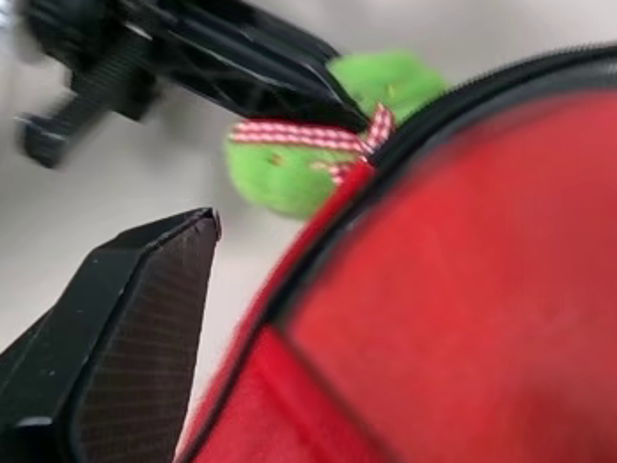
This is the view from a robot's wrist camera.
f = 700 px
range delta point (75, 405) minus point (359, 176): -13.3 cm
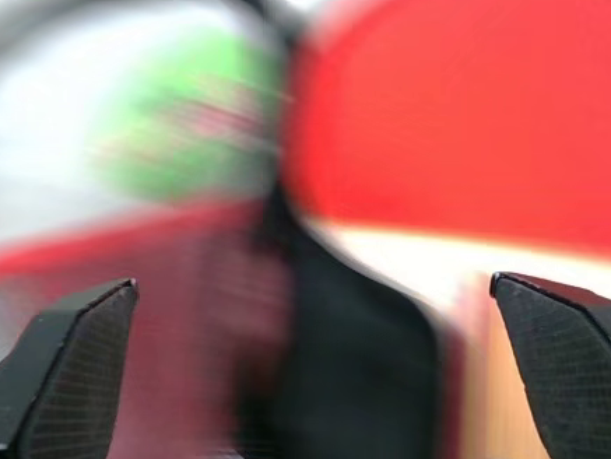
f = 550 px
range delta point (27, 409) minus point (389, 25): -18.7 cm
